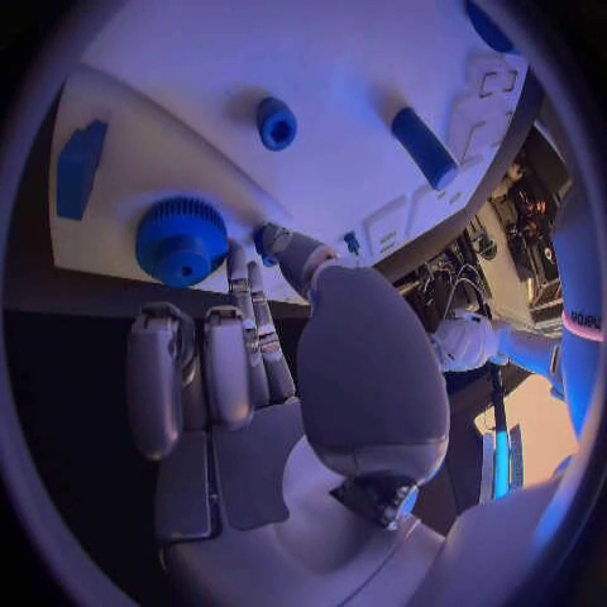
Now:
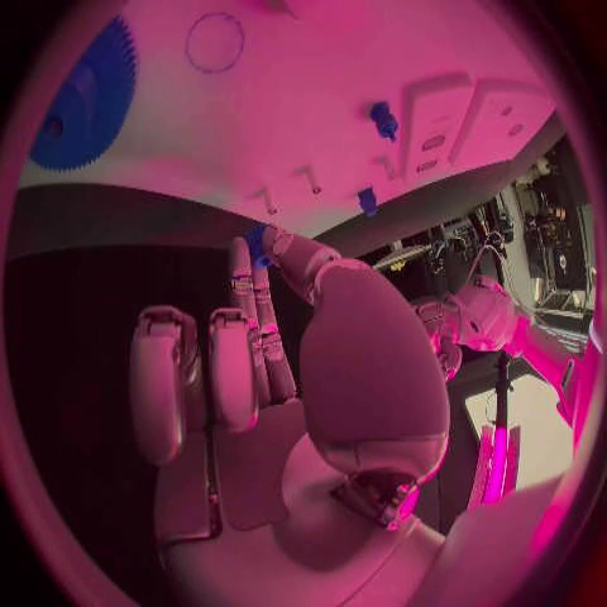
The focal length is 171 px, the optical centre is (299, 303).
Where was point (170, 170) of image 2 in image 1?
[225, 283]
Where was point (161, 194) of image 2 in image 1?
[215, 294]
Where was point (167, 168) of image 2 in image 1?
[224, 282]
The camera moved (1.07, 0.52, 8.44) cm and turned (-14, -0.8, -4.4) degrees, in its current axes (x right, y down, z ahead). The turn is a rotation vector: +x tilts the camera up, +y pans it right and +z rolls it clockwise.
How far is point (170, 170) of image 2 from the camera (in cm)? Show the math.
Match in image 1: (225, 283)
Lens distortion: too large to triangulate
Depth ≈ 7.9 cm
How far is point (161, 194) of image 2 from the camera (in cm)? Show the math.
Match in image 1: (215, 294)
Lens distortion: too large to triangulate
Depth ≈ 9.2 cm
